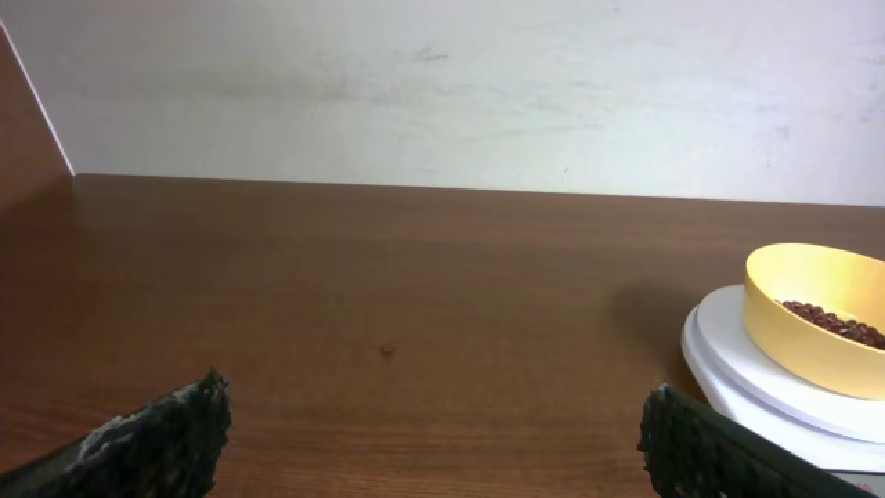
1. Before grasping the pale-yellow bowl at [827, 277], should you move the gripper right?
yes
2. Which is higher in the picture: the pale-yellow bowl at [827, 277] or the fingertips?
the pale-yellow bowl at [827, 277]
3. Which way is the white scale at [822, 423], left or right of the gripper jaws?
right
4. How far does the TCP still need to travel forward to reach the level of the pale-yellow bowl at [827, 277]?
215 mm
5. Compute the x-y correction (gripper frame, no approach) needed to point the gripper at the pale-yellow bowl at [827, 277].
right 283 mm, then down 90 mm
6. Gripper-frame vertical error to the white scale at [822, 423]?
down 136 mm
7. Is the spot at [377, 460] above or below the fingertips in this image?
below
